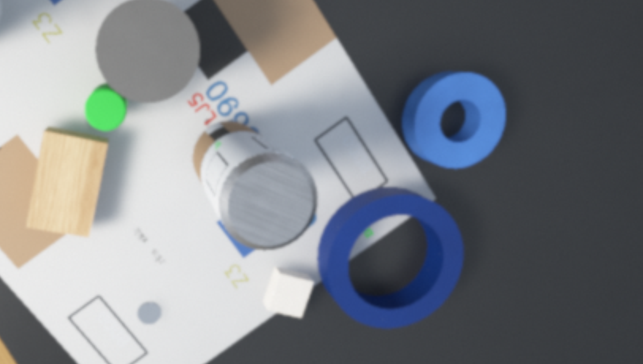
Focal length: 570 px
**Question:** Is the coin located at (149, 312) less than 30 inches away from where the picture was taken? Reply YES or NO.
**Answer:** YES

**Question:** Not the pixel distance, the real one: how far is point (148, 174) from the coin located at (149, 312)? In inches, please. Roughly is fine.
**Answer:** 4

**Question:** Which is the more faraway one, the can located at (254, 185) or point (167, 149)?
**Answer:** point (167, 149)

